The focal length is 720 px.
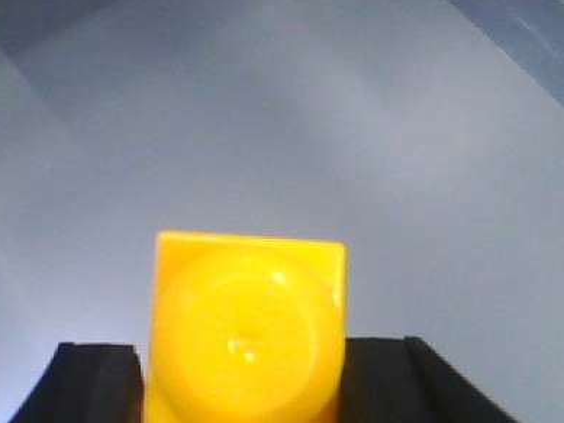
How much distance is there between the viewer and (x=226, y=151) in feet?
4.12

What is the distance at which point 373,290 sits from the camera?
118.7 centimetres

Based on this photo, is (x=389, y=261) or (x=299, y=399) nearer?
(x=299, y=399)

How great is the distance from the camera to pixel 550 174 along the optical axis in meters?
1.34

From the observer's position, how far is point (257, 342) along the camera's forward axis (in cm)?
10.4

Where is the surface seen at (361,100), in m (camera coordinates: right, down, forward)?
(0.148, -0.207, 1.348)

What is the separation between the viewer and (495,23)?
1479mm

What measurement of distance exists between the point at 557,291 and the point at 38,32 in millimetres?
1014

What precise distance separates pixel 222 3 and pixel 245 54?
4.92 inches

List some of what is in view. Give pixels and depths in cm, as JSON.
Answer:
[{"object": "yellow block", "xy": [242, 386], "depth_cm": 10.1}]

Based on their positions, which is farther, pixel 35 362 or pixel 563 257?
pixel 563 257

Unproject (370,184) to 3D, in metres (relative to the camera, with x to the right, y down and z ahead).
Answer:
(0.155, -0.047, 1.271)

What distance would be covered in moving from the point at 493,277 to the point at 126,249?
0.61 m

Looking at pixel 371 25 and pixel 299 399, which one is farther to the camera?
pixel 371 25

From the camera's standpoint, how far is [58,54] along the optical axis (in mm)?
1280

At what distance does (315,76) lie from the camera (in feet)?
4.45

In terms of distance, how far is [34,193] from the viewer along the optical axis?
1159mm

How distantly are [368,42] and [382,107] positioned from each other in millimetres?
151
